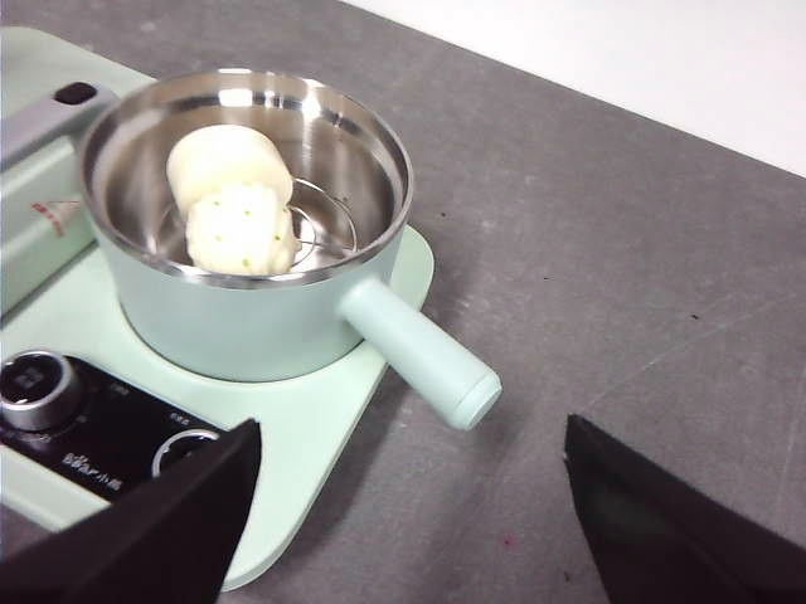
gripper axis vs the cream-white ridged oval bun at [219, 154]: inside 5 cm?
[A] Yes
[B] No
[B] No
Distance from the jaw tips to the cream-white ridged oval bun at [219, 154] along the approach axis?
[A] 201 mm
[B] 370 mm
[A] 201 mm
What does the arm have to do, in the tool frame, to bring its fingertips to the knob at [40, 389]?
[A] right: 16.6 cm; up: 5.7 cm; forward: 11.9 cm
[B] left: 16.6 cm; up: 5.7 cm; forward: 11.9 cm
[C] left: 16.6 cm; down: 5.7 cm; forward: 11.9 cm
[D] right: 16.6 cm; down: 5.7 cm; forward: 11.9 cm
[C] left: 16.6 cm; down: 5.7 cm; forward: 11.9 cm
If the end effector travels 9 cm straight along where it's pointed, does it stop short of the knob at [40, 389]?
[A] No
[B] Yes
[B] Yes
